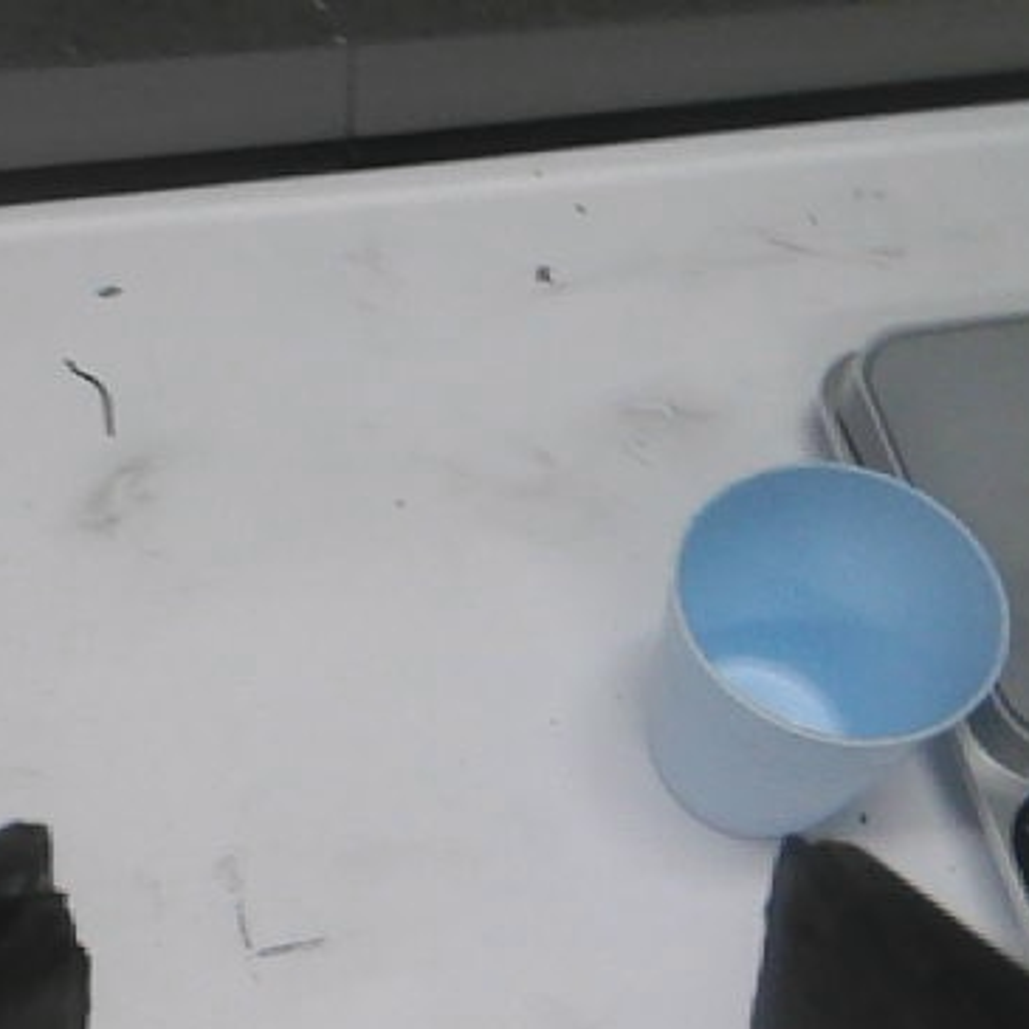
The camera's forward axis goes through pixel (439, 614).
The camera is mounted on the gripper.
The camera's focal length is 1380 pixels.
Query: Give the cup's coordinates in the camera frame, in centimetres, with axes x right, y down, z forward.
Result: (10.7, 0.4, 37.5)
